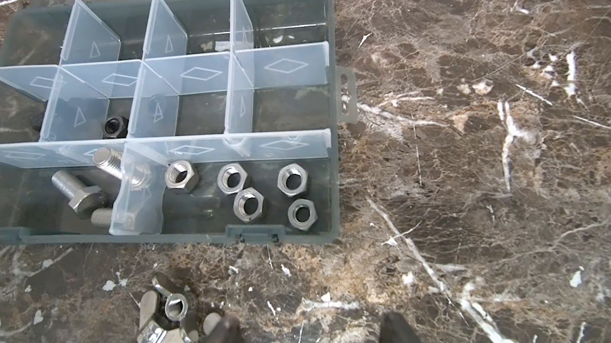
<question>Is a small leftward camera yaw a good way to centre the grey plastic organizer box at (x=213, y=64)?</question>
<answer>yes</answer>
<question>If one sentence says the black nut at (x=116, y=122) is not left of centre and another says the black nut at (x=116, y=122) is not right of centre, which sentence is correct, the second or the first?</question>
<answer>the second</answer>
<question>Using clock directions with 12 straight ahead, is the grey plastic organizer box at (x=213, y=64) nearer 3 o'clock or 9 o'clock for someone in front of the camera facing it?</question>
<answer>3 o'clock</answer>
